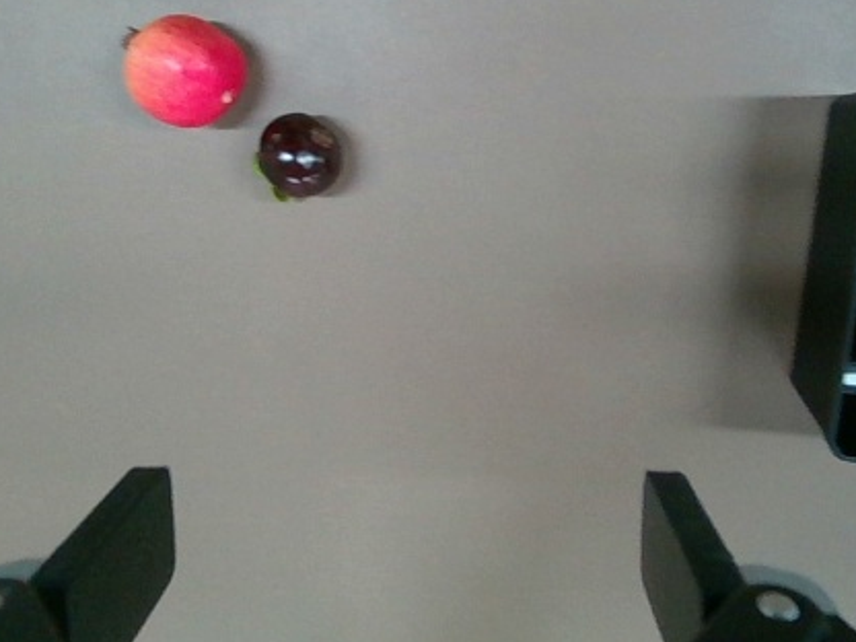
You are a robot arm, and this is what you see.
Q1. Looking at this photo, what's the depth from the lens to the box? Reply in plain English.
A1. The box sits about 53.4 cm away.

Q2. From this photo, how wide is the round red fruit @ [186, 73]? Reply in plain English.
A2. 8.3 cm wide.

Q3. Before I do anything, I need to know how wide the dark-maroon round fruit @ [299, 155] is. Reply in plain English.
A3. Just about 5.8 cm.

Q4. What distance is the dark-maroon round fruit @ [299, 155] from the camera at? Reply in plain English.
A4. Looks like 55.2 cm.

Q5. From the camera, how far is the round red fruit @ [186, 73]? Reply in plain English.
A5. About 53.6 cm from the camera.

